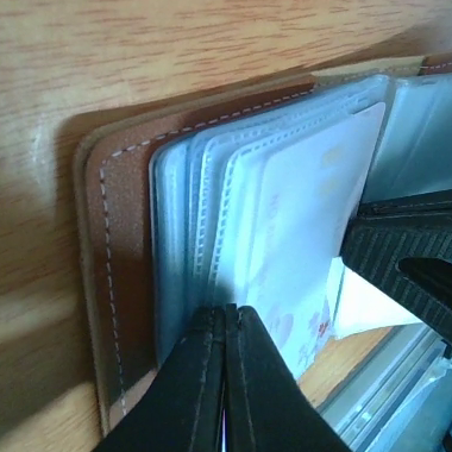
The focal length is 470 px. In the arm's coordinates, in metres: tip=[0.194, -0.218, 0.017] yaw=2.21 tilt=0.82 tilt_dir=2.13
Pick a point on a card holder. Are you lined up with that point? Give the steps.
Card holder: pixel (112, 158)
Where the gripper would land if it went straight down: (187, 303)
Gap right in the image ~ -0.016 m
Gap up in the image ~ 0.043 m
Image right, in the arm's axes = (cos(yaw), sin(yaw)) = (cos(2.21), sin(2.21)) = (-0.597, 0.803)
Image up, in the arm's axes = (-sin(yaw), cos(yaw)) = (-0.803, -0.597)
Move = gap right * image right + gap up * image up = -0.016 * (-0.597, 0.803) + 0.043 * (-0.803, -0.597) = (-0.025, -0.039) m
Target = tip + move = (0.194, -0.218) + (-0.025, -0.039) = (0.169, -0.257) m
Length of the move = sqrt((-0.025)**2 + (-0.039)**2) = 0.046 m
Lined up (within 0.02 m)? 0.046 >= 0.02, so no
